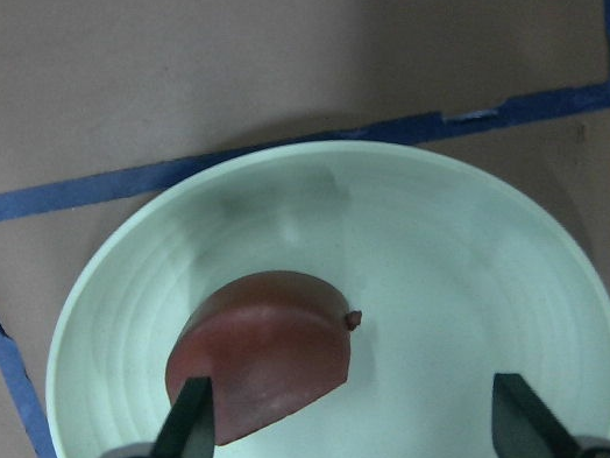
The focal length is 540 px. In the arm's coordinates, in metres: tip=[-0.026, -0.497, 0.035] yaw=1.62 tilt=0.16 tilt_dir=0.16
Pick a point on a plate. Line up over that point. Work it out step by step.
Plate: pixel (472, 288)
Going straight down, the gripper lands at: (347, 379)
Gap right in the image ≈ 0.049 m
Gap up in the image ≈ 0.015 m
Image right, in the arm's axes = (cos(yaw), sin(yaw)) = (cos(1.62), sin(1.62)) = (-0.049, 0.999)
Image up, in the arm's axes = (-sin(yaw), cos(yaw)) = (-0.999, -0.049)
Move = gap right × image right + gap up × image up = 0.049 × (-0.049, 0.999) + 0.015 × (-0.999, -0.049) = (-0.017, 0.048) m
Goal = tip + move = (-0.026, -0.497) + (-0.017, 0.048) = (-0.043, -0.449) m
Distance to move = √((-0.017)² + 0.048²) = 0.051 m
Lined up already (within 0.02 m)? 0.051 ≥ 0.02, so no
